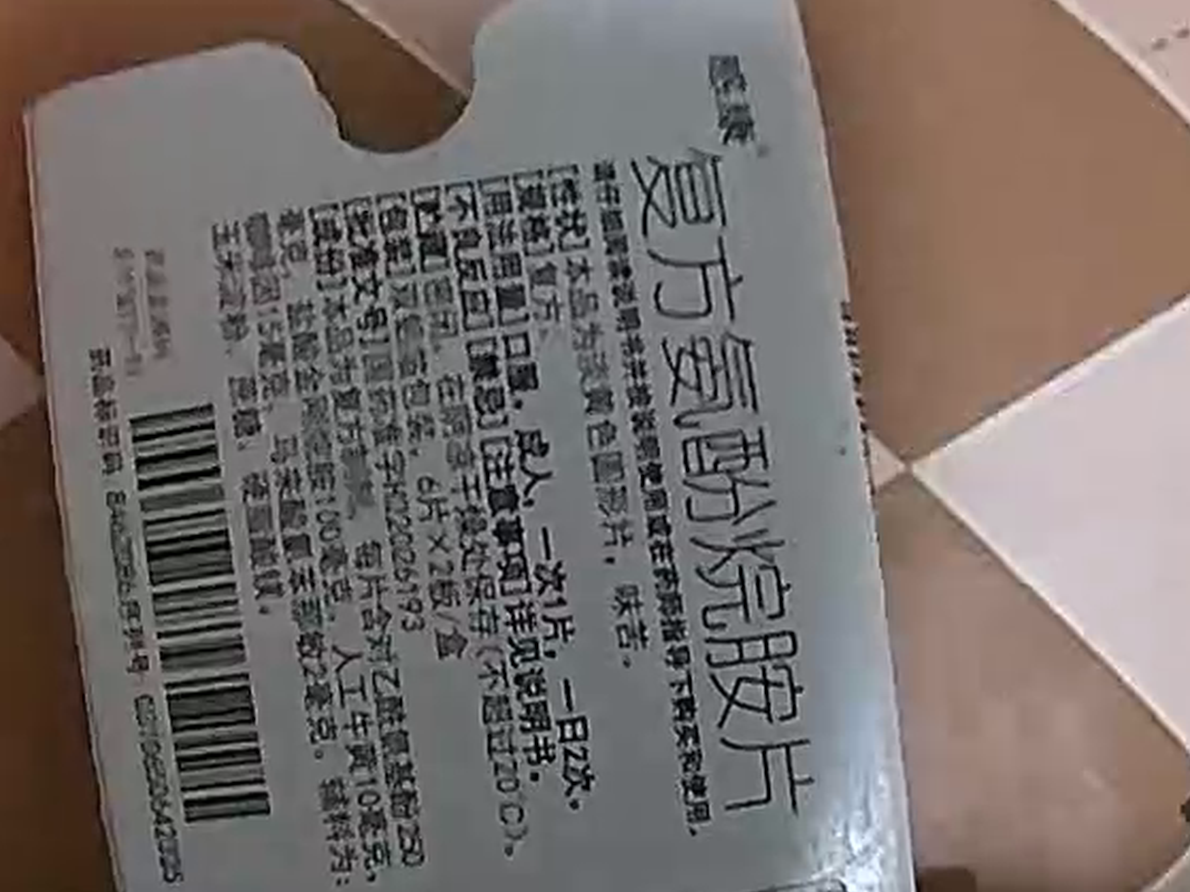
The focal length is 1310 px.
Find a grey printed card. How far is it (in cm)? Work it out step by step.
Location: (499, 735)
Endpoints: (102, 796), (894, 700)
Apparent size = √((894 − 102)² + (796 − 700)²) = 798 px
Physical size ≈ 6.5 cm
Distance = focal length × physical size ÷ apparent size = 1310 × 6.5 ÷ 798 = 10.7 cm
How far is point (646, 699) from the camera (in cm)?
10.2
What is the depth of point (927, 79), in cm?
10.7
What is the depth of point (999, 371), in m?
0.106
